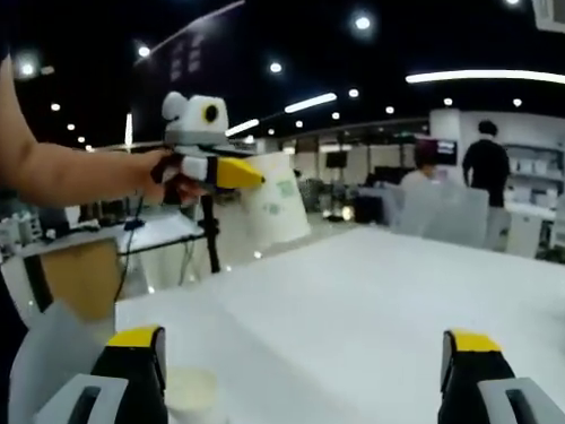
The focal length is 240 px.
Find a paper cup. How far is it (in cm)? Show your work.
Location: (272, 206)
Edges: (259, 156), (283, 242)
Size in the image = √((283 - 259)² + (242 - 156)²) = 89 px
Real size ≈ 8.4 cm
Distance = focal length × real size / size in the image = 240 × 8.4 / 89 = 22.7 cm
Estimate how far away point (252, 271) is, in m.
0.76
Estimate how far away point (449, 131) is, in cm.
417.7
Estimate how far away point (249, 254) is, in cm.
334.7
